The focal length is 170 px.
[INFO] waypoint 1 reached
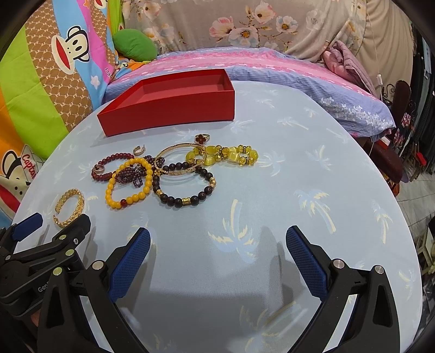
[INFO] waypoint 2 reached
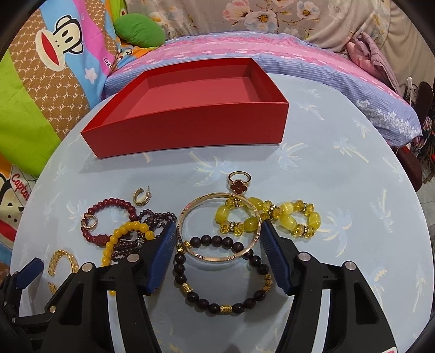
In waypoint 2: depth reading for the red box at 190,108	14.4 cm
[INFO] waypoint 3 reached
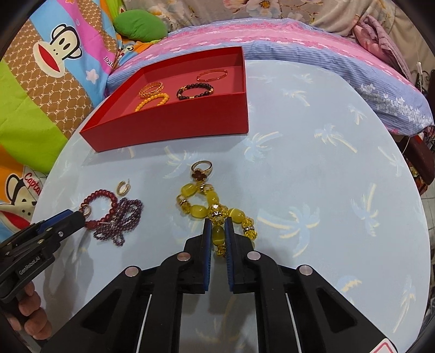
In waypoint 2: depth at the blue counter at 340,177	14.4 cm
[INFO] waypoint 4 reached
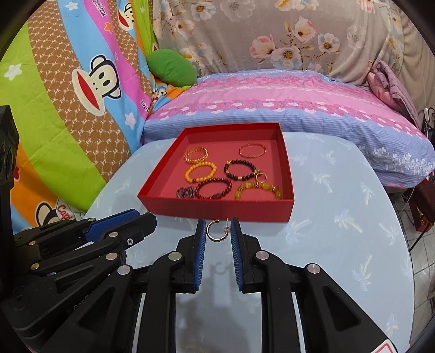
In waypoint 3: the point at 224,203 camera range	14.0 cm
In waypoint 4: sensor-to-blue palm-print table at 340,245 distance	18.1 cm
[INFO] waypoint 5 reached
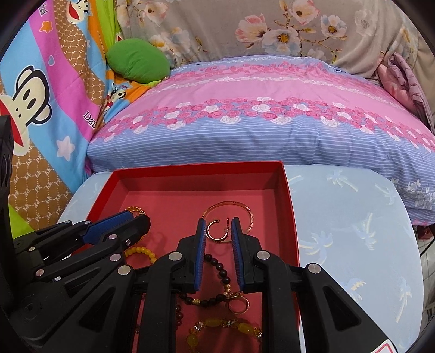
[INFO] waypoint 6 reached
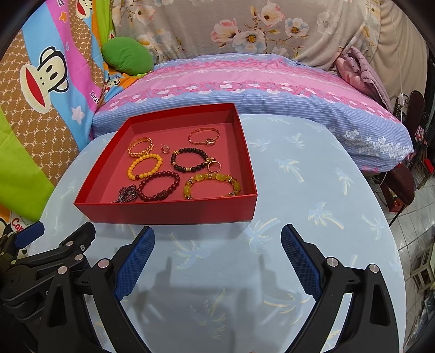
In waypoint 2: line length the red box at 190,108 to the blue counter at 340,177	16.6 cm
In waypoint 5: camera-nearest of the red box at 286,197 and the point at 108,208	The red box at 286,197
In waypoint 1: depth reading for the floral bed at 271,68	50.7 cm
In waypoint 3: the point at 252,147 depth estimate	16.7 cm
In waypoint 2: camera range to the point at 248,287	9.9 cm
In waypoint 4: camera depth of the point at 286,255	19.6 cm
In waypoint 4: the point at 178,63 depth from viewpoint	79.9 cm
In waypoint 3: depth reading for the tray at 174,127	17.6 cm
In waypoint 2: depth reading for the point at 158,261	7.7 cm
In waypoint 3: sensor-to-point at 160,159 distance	18.1 cm
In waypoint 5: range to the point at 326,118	26.3 cm
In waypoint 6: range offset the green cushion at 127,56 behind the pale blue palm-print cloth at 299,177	36.7 cm
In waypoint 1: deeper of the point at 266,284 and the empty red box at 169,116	The empty red box at 169,116
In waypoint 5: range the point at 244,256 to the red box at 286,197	9.5 cm
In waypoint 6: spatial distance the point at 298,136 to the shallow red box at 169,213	28.3 cm
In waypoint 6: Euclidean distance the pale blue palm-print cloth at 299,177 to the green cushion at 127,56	96.4 cm
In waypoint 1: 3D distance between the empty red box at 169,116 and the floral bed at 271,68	50.4 cm
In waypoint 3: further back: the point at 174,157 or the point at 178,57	The point at 178,57
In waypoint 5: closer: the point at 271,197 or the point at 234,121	The point at 271,197
